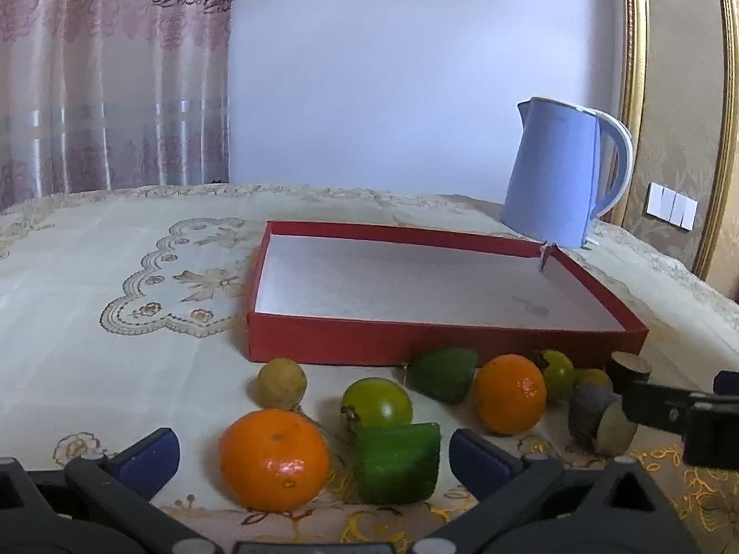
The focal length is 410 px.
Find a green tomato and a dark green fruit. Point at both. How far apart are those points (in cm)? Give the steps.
Green tomato: at (371, 401), depth: about 18.4 cm
Dark green fruit: at (441, 374), depth: about 22.2 cm
Offset across the image: about 4.6 cm
Depth offset = 22.2 - 18.4 = 3.8 cm
Total distance = sqrt(offset across the image^2 + depth offset^2) = sqrt(4.6^2 + 3.8^2) = 6.0 cm
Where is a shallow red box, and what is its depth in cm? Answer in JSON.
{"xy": [349, 295], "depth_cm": 33.5}
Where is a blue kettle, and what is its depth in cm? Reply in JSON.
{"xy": [551, 203], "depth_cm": 53.1}
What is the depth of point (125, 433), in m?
0.188
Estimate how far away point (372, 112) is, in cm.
112.5
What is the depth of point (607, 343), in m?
0.251
